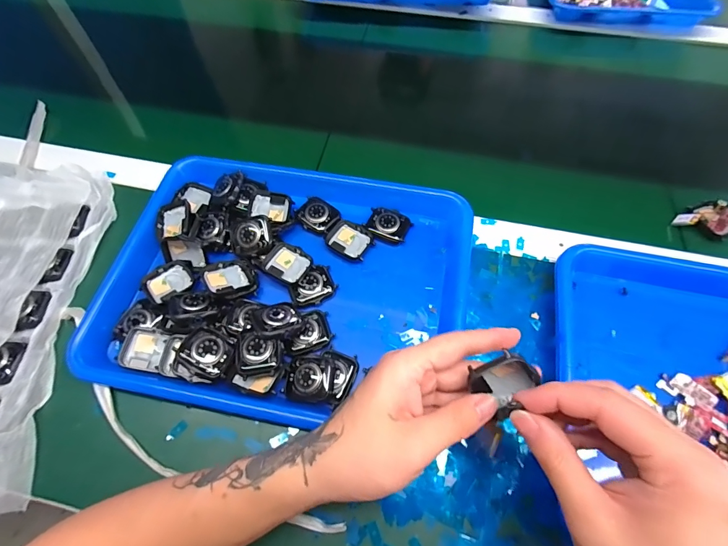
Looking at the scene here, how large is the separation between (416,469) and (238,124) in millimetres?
2343

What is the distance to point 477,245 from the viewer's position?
0.385 m

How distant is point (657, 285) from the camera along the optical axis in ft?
1.157

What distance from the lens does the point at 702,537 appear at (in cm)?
14.9

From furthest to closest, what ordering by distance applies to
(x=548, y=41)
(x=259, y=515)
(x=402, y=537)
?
1. (x=548, y=41)
2. (x=402, y=537)
3. (x=259, y=515)

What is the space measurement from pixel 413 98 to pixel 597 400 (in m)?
1.144

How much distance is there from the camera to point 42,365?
0.328 metres

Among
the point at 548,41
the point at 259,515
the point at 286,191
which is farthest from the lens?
the point at 548,41

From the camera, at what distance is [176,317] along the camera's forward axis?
12.50 inches

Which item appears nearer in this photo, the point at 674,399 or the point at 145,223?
the point at 674,399

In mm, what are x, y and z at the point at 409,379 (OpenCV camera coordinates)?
(26, 62, 211)

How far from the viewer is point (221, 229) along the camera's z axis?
1.225 feet

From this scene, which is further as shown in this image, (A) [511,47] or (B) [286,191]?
(A) [511,47]

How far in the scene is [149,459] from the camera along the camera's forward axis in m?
0.302

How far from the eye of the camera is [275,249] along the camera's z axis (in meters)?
0.365

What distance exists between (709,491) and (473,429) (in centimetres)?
10.0

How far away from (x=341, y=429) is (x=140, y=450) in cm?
20.2

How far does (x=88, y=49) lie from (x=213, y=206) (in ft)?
2.434

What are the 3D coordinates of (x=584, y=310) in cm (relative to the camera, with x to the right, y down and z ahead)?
(20.7, 3.5, 34.4)

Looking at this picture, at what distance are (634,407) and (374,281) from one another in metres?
0.234

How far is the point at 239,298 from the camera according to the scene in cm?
34.7

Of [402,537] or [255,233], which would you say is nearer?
[402,537]

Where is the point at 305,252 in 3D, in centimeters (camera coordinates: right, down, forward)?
(-6.0, -2.1, 37.3)
